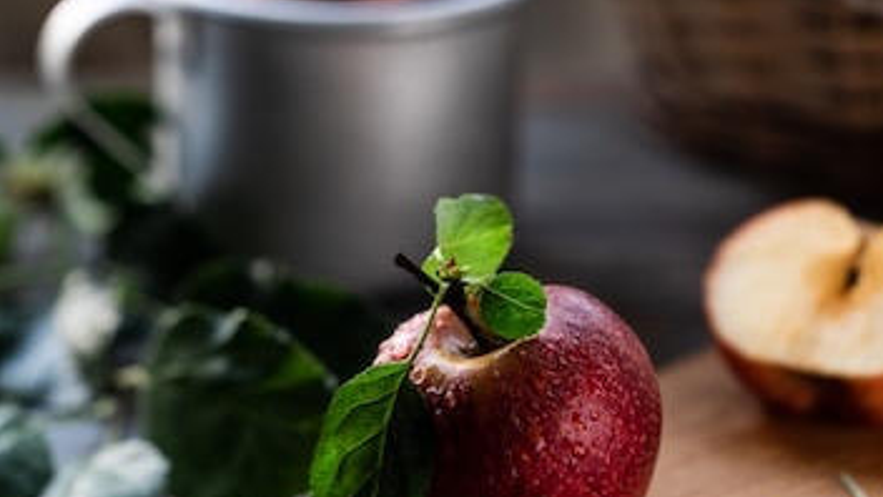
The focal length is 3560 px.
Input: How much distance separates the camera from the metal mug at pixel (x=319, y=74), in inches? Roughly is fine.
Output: 37 inches
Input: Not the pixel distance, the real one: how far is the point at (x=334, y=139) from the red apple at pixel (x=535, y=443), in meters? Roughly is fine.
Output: 0.21 meters
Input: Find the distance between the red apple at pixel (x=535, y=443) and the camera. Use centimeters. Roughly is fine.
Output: 77 centimeters
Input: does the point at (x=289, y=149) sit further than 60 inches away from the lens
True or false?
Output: False
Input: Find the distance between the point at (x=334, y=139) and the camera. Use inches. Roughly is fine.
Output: 38 inches
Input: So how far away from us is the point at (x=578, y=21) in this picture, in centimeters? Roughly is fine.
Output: 135 centimeters
